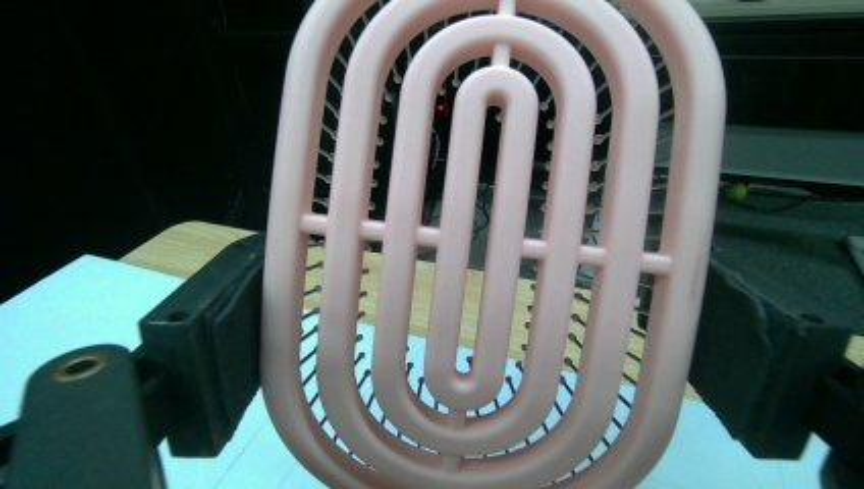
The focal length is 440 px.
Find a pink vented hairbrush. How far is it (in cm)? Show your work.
Position in the image: (420, 76)
Endpoints: (267, 240), (707, 245)
Apparent size = √((707 - 267)² + (245 - 240)²) = 440 px
Real size ≈ 7.4 cm
Depth = focal length × real size / apparent size = 440 × 7.4 / 440 = 7.4 cm
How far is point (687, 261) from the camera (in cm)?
7.1
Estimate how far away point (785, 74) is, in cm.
121.3
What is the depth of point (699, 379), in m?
0.080
